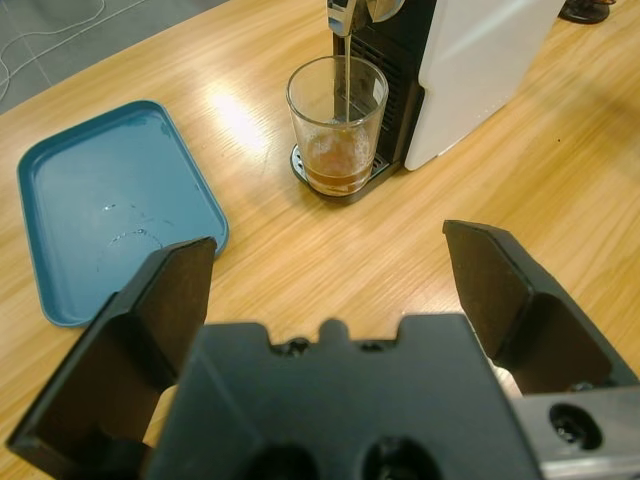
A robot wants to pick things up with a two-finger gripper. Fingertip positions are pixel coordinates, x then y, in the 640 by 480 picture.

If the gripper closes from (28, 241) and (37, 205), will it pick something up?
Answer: No

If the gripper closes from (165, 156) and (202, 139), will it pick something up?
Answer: Yes

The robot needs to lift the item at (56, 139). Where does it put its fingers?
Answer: [[180, 169], [205, 158]]

